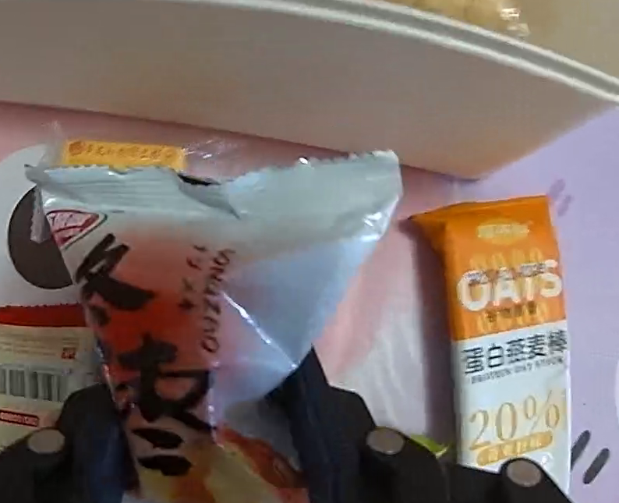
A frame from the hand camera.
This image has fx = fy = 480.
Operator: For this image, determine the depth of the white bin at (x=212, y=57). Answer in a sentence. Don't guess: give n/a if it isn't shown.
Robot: The white bin at (x=212, y=57) sits about 101mm away.
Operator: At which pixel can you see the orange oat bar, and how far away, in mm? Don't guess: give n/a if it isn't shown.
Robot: (x=508, y=330), 137mm
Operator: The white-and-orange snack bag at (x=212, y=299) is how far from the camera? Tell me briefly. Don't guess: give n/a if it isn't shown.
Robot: Depth: 85mm.
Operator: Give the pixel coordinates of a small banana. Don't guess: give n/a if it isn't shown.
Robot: n/a
